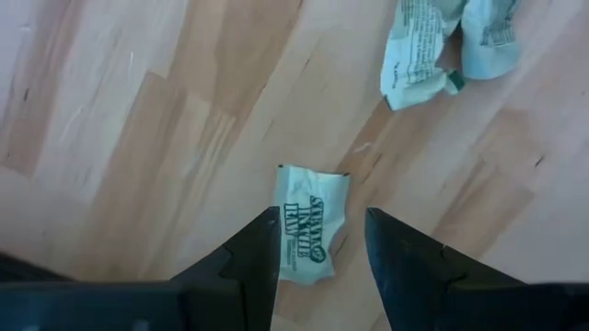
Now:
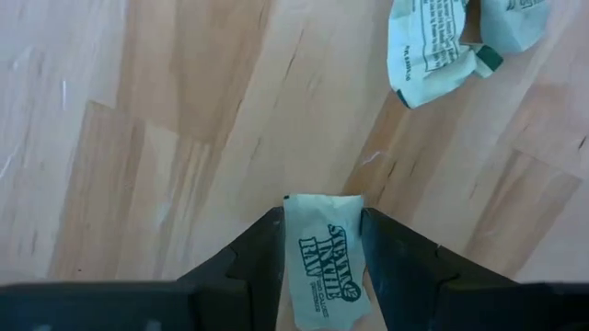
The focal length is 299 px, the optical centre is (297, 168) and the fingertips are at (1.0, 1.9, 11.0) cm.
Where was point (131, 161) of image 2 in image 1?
[171, 121]
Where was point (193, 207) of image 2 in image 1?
[215, 163]
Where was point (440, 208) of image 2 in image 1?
[412, 199]
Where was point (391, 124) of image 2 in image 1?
[380, 123]
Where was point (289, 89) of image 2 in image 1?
[302, 84]
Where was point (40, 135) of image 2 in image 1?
[106, 93]
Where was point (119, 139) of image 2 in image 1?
[165, 102]
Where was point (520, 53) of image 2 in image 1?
[489, 80]
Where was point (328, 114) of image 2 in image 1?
[331, 108]
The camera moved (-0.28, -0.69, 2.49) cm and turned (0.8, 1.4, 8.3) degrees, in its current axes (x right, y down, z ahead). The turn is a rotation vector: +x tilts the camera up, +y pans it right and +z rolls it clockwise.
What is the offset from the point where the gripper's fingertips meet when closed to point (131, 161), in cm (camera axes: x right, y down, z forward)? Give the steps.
In image 1: (171, 121)
Lens distortion: small
Corrected for the turn = (171, 121) rotated by (-0.8, -1.4, -8.3) degrees = (157, 144)
Disparity in x = 157 - 131 = 26 px
Pixels from centre = 157 - 297 = -140 px
Depth = (focal length × move right - pixels from centre × move ahead) / disparity = (299 × (-0.28) - (-140) × 2.49) / 26 = (-83.72 - (-348.6)) / 26 = 264.88 / 26 = 10.2 cm
Right of the camera = (x - centre x) × depth / focal length = (131 - 297) × 10.2 / 299 = -5.7 cm
Down from the camera = (y - centre y) × depth / focal length = (161 - 168) × 10.2 / 299 = -0.2 cm
Offset = (right, down, depth) - fingertips = (-5.7, -0.2, 10.2) - (1.0, 1.9, 11.0) = (-6.7, -2.1, -0.8) cm
Between the fingers? no
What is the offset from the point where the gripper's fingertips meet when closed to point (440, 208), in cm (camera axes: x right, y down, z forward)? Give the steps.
In image 1: (412, 199)
Lens distortion: small
Corrected for the turn = (412, 199) rotated by (-0.8, -1.4, -8.3) degrees = (407, 187)
Disparity in x = 407 - 440 = -33 px
Pixels from centre = 407 - 297 = 110 px
Depth = (focal length × move right - pixels from centre × move ahead) / disparity = (299 × (-0.28) - 110 × 2.49) / (-33) = (-83.72 - 273.9) / (-33) = -357.62 / (-33) = 10.8 cm
Right of the camera = (x - centre x) × depth / focal length = (440 - 297) × 10.8 / 299 = 5.2 cm
Down from the camera = (y - centre y) × depth / focal length = (208 - 168) × 10.8 / 299 = 1.4 cm
Offset = (right, down, depth) - fingertips = (5.2, 1.4, 10.8) - (1.0, 1.9, 11.0) = (4.2, -0.5, -0.2) cm
Between the fingers? maybe
